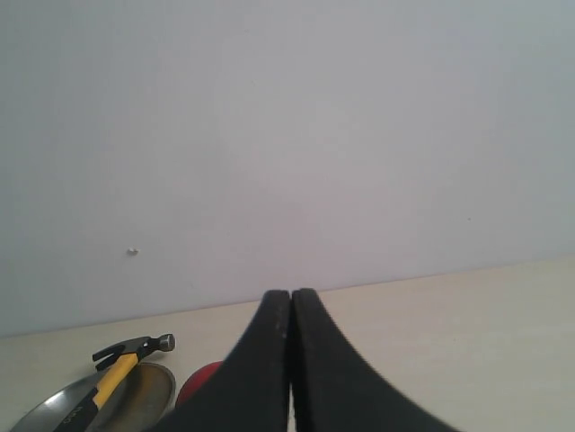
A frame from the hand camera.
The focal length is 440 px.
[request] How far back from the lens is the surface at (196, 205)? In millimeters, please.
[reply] around 714 mm
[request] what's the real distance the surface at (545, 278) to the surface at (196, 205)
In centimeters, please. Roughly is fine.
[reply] around 52 cm
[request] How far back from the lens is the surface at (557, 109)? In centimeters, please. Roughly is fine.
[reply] around 57 cm
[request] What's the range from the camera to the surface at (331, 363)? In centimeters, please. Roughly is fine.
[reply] around 8 cm
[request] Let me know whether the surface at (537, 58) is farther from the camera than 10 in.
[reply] yep
